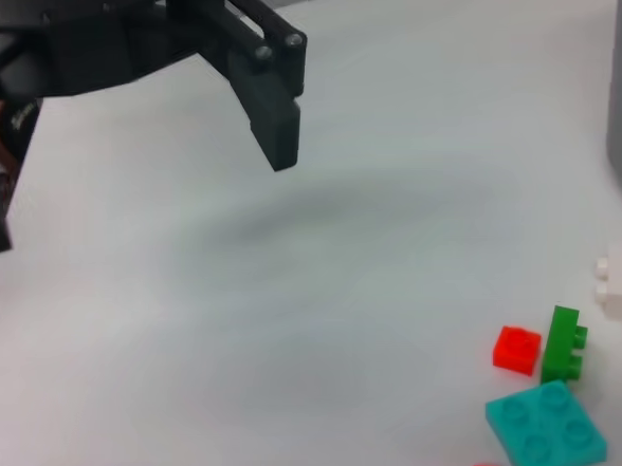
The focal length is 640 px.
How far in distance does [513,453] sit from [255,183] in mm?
227

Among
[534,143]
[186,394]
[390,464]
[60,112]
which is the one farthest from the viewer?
[60,112]

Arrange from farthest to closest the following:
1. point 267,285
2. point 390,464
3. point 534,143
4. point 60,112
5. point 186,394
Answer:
point 60,112 > point 534,143 > point 267,285 > point 186,394 > point 390,464

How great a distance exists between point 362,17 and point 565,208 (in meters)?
0.294

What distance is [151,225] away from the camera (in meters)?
0.383

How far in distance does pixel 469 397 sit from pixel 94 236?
24.0 cm

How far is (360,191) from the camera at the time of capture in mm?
369

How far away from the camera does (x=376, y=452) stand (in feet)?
0.806

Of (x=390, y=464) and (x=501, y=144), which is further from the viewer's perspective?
(x=501, y=144)

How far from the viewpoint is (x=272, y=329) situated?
0.992ft

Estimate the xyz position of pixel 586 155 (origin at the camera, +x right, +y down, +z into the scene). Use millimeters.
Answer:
(152, -43, 355)

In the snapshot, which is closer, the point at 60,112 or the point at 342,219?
the point at 342,219

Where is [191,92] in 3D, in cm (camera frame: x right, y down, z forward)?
(-9.3, -11.0, 50.4)

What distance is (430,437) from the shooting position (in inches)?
9.69

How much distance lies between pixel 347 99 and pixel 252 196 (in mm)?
114

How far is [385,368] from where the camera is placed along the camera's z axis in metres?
0.274

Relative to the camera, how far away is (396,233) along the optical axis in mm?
337

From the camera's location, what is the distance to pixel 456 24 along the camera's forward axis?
0.506m

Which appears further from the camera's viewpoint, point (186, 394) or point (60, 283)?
point (60, 283)

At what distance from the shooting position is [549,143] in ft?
1.216

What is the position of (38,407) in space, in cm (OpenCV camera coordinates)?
(-12.4, 7.9, 29.4)

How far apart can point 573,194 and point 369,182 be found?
110 millimetres

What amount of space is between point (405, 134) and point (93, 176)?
21.0 centimetres
